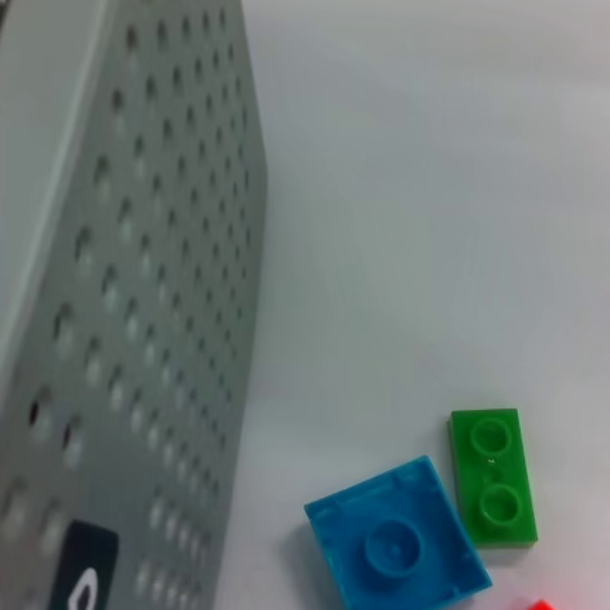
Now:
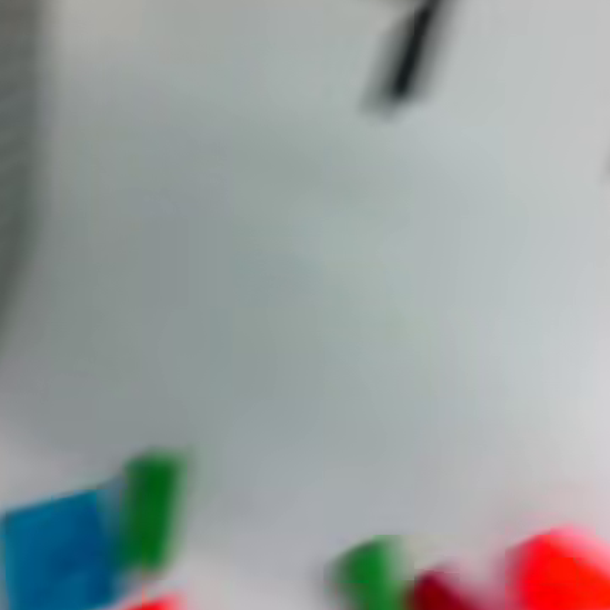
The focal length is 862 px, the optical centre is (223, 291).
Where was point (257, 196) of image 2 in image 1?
[501, 103]
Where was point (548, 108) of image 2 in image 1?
out of view
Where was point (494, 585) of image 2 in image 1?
out of view
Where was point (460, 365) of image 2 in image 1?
out of view
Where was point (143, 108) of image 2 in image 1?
[343, 35]
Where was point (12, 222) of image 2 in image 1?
[224, 198]
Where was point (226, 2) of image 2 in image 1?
out of view
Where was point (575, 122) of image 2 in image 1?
out of view
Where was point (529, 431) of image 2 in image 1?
out of view
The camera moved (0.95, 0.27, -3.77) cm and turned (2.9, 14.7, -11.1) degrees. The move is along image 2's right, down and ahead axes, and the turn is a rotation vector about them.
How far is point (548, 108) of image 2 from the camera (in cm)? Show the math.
In image 1: out of view, so can't triangulate
Depth ≈ 33.8 cm
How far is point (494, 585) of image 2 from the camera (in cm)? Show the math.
In image 1: out of view, so can't triangulate
Depth ≈ 25.8 cm
